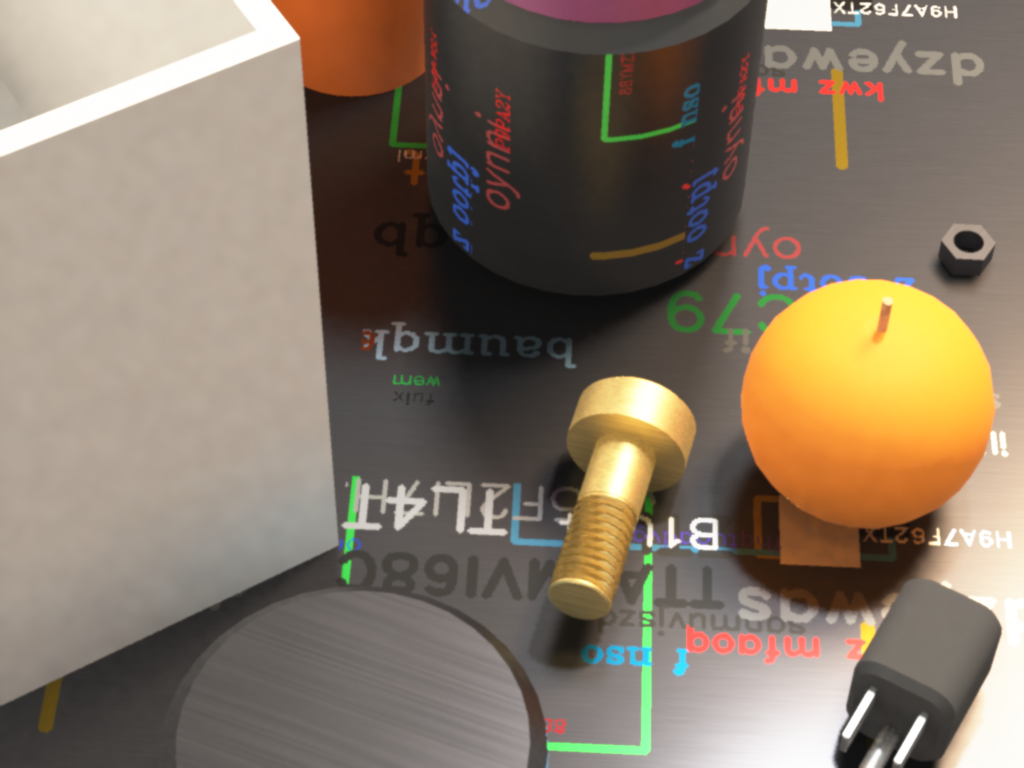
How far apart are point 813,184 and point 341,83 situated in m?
0.138

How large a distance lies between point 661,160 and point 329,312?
0.102m

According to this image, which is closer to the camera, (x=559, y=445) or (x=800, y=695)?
(x=800, y=695)

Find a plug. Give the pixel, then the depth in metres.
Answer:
(920,673), 0.543 metres

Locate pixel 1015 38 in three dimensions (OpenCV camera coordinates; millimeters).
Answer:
(150, -103, 719)

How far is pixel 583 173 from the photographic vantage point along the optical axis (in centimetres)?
60.9

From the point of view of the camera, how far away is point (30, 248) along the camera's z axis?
0.468 meters

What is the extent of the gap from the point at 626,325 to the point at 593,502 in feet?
0.256

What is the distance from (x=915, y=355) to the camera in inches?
22.38

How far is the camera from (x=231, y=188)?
48.7 centimetres

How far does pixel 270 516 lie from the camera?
0.575m

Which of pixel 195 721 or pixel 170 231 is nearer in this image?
pixel 170 231

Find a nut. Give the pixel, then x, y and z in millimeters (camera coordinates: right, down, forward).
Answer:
(968, 240), at (125, -39, 663)

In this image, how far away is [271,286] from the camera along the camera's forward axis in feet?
1.692

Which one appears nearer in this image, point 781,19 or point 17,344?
point 17,344

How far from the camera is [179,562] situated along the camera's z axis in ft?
1.864

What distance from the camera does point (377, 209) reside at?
26.45 inches

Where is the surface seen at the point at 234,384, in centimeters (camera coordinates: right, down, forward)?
(-6.1, 0.0, 53.2)

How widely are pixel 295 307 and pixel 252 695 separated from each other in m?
0.086
